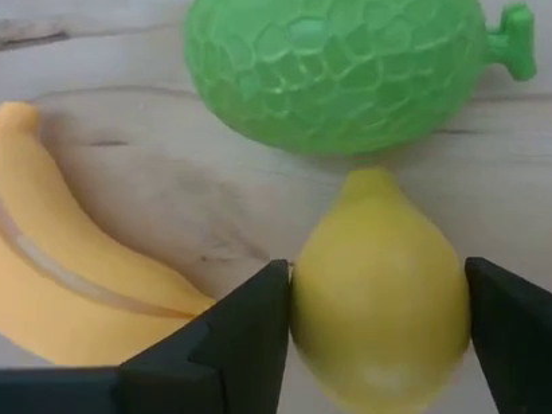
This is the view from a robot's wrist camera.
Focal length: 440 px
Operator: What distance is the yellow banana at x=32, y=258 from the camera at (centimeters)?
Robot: It's roughly 12.1 centimeters from the lens.
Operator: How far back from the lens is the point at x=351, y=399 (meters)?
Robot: I'd say 0.092 meters.
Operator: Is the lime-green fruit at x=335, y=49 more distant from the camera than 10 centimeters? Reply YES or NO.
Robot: NO
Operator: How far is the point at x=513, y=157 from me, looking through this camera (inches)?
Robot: 4.4 inches from the camera.
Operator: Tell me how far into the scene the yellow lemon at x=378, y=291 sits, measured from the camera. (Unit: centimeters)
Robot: The yellow lemon at x=378, y=291 sits about 8.7 centimeters away.
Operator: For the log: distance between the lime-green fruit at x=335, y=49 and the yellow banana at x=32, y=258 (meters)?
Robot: Roughly 0.093 meters.
